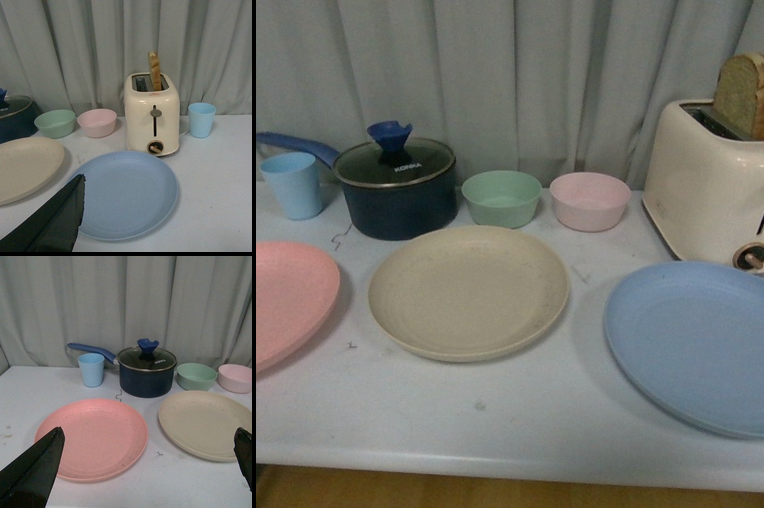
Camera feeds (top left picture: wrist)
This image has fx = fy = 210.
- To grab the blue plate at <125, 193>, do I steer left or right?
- Left.
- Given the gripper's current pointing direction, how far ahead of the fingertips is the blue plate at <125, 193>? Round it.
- 9 in.
